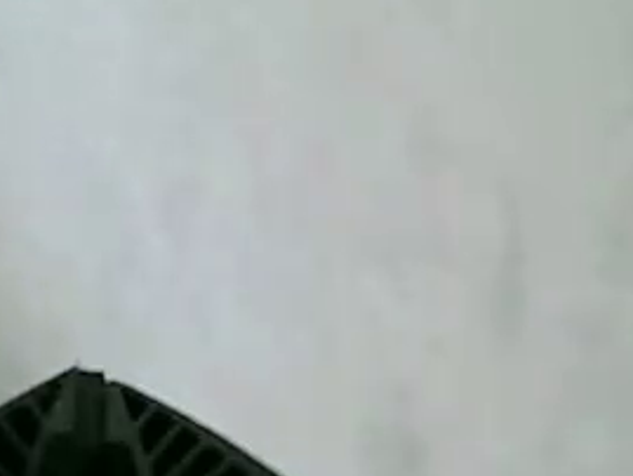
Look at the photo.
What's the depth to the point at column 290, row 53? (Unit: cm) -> 16.7 cm
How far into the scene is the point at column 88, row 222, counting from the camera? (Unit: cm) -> 15.8 cm
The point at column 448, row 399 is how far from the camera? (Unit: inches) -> 6.3 in
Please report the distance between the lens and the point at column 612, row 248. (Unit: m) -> 0.168 m
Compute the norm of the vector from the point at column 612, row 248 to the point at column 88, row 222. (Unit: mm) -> 79 mm
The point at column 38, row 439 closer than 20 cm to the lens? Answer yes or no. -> Yes
